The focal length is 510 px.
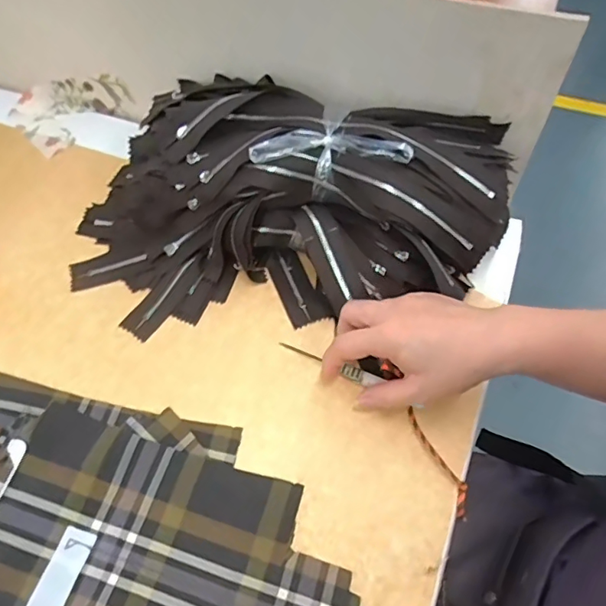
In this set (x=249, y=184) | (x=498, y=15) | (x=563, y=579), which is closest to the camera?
(x=563, y=579)

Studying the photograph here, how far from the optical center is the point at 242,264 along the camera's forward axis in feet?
1.501

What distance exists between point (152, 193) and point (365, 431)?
10.48 inches

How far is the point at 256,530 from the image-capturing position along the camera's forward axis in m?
0.361

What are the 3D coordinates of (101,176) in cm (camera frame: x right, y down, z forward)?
(-21.6, -13.6, 54.3)

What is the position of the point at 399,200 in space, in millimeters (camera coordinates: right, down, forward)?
(76, -81, 399)

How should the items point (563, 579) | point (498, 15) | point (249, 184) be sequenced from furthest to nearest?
point (249, 184) → point (498, 15) → point (563, 579)

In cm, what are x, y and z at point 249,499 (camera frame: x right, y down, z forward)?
(-4.0, 14.5, 37.3)

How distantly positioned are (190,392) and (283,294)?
0.395 ft

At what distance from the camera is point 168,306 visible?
46.0cm

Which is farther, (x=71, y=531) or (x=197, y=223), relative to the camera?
(x=197, y=223)

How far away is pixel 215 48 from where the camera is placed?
0.495 meters

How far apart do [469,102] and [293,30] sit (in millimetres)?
167

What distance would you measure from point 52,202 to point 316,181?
0.292 m

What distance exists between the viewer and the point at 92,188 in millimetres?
534

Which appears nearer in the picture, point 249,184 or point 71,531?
point 71,531

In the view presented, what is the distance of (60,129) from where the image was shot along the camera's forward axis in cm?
58.5

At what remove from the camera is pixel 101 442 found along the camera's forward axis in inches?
15.62

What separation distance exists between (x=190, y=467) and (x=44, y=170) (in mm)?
372

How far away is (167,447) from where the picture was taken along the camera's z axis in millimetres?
394

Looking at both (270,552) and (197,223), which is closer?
(270,552)

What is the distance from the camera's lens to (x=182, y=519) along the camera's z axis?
367 mm

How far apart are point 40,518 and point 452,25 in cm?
47.0
